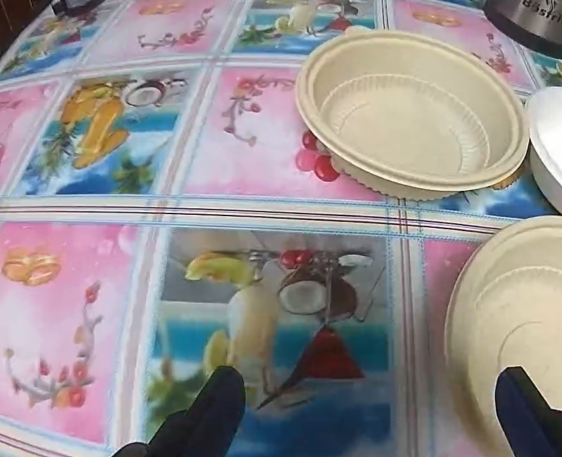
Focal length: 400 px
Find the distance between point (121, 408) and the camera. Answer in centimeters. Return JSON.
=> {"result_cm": 18.0}
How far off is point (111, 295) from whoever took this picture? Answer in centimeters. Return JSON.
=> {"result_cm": 21.2}
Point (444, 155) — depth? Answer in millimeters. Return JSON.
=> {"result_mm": 252}
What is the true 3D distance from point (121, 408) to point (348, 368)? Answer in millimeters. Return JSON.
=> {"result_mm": 119}
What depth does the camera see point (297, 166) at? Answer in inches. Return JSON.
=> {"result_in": 9.9}
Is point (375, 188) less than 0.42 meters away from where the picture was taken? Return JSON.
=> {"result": true}
